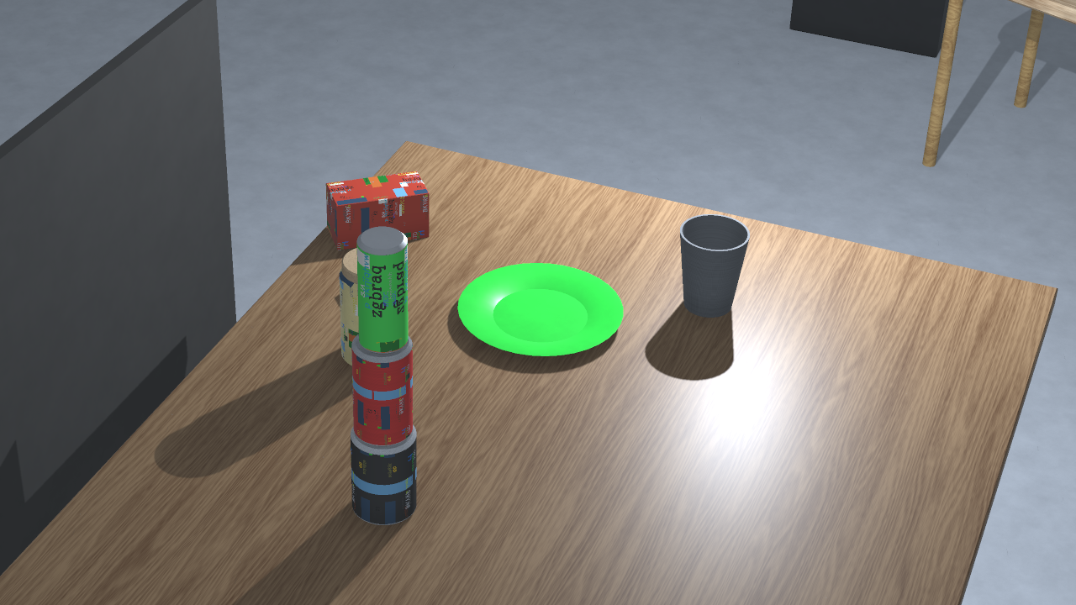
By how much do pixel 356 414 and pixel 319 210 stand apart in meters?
1.853

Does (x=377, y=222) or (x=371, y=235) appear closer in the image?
(x=371, y=235)

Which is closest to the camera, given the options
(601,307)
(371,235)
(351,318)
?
(371,235)

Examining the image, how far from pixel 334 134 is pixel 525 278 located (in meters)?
1.677

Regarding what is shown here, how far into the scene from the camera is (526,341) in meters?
2.537

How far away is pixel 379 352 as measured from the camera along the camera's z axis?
82.97 inches

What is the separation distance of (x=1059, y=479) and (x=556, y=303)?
3.821 feet

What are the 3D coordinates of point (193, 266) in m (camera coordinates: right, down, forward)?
(-0.546, -0.057, 3.119)

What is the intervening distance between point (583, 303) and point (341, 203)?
36.1cm

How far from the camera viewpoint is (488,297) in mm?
2612

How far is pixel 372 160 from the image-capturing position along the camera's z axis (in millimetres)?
4153

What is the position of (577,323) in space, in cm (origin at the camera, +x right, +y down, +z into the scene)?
(5.1, 2.8, 257.7)

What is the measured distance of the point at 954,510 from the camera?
229.2 centimetres

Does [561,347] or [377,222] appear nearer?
[561,347]

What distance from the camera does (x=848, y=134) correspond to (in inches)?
170.14

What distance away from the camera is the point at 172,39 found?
2.885 meters

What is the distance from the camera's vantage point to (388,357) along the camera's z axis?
2111 mm
